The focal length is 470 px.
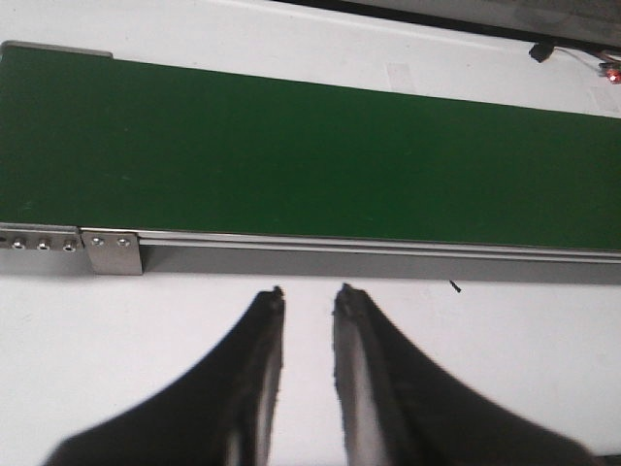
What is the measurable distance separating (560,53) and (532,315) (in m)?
0.397

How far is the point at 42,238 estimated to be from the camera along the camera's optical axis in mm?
297

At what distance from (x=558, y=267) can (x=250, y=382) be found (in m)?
0.455

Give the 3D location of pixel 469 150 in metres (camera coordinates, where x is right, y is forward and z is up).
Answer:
(0.136, 0.412, 0.052)

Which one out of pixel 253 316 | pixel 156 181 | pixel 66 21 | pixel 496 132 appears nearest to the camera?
pixel 253 316

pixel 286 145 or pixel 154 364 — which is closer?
pixel 154 364

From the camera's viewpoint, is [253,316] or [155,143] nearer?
[253,316]

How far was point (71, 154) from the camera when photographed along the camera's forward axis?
323mm

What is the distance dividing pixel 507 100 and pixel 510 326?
0.284 m

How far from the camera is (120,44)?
46.8 centimetres

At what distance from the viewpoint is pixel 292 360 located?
358 mm

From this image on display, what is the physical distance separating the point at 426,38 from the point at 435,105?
7.91 inches

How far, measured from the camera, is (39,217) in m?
0.296

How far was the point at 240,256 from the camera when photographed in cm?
39.0

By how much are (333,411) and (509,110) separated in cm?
31.3

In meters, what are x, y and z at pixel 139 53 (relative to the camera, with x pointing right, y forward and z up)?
(-0.168, 0.468, 0.154)

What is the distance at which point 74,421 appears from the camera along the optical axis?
30.7 cm

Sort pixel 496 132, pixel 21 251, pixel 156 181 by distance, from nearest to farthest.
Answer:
pixel 156 181 → pixel 21 251 → pixel 496 132

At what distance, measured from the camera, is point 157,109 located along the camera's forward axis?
1.174 feet

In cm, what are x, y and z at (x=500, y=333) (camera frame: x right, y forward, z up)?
(16.2, 41.0, -10.4)

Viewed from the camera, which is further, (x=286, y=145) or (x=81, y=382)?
(x=286, y=145)

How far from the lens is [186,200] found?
12.81 inches

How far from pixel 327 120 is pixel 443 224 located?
12.5 centimetres
